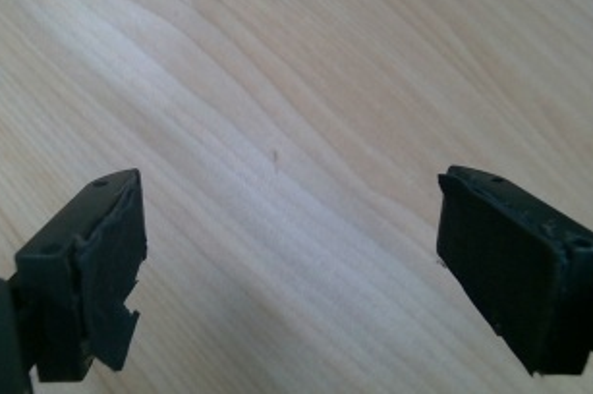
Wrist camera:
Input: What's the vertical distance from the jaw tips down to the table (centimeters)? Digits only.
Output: 4.3
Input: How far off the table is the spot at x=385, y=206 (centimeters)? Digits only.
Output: 0.0
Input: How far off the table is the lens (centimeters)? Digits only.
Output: 14.2
